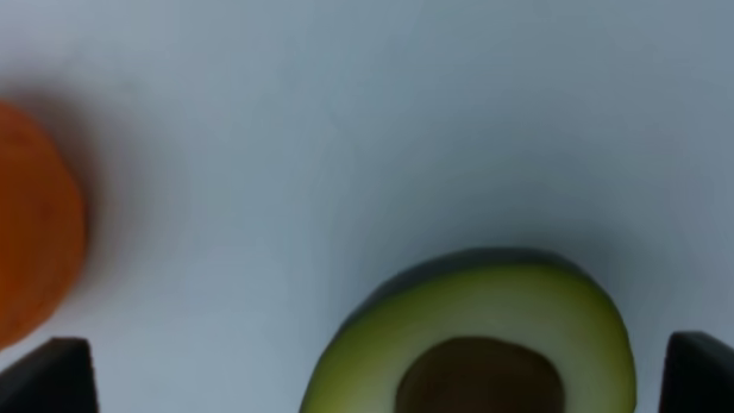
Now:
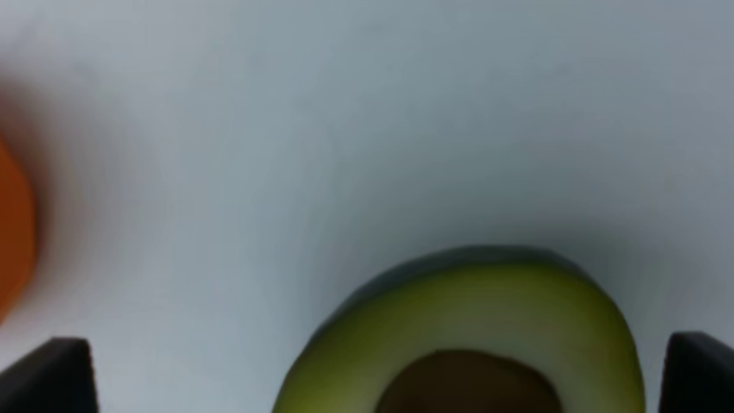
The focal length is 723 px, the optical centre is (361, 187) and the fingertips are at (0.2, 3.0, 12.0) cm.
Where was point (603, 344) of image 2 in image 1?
[600, 336]
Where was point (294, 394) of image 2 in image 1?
[326, 375]
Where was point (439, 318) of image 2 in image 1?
[456, 311]
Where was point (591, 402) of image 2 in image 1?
[588, 384]
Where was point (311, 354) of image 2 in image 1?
[340, 340]
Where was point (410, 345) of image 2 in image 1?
[430, 335]
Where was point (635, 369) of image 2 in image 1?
[627, 354]
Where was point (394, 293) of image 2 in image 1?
[415, 291]
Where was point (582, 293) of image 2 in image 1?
[582, 292]
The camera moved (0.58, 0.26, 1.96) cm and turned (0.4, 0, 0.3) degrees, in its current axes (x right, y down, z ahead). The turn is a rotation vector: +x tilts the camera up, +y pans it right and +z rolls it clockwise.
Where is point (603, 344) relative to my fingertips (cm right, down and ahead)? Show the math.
Match in image 1: (600, 336)
Lens distortion: small
Without the rotation = (600, 336) rotated by (-0.4, 0, -0.3) degrees = (601, 340)
Disparity in y = 340 - 344 = -4 px, too small to triangulate
Depth ~ 13.9 cm
Right of the camera = (x - centre x) * depth / focal length = (603 - 361) * 13.9 / 723 = 4.7 cm
Down from the camera = (y - centre y) * depth / focal length = (344 - 187) * 13.9 / 723 = 3.0 cm
Offset = (right, down, depth) - fingertips = (4.7, 3.0, 13.9) - (0.2, 3.0, 12.0) = (4.5, 0.0, 1.9) cm
Would the fingertips close on that exact spot? no
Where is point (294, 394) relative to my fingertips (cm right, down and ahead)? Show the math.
Match in image 1: (326, 375)
Lens distortion: small
Without the rotation = (326, 375) rotated by (-0.4, 0, -0.3) degrees = (327, 381)
Disparity in x = 327 - 294 = 33 px
Pixels from centre = 327 - 361 = -34 px
Depth = (focal length * move right - pixels from centre * move ahead) / disparity = (723 * 0.58 - (-34) * 1.96) / 33 = (419.34 - (-66.64)) / 33 = 485.98 / 33 = 14.7 cm
Right of the camera = (x - centre x) * depth / focal length = (294 - 361) * 14.7 / 723 = -1.4 cm
Down from the camera = (y - centre y) * depth / focal length = (394 - 187) * 14.7 / 723 = 4.2 cm
Offset = (right, down, depth) - fingertips = (-1.4, 4.2, 14.7) - (0.2, 3.0, 12.0) = (-1.6, 1.2, 2.7) cm
Would the fingertips close on that exact spot? no
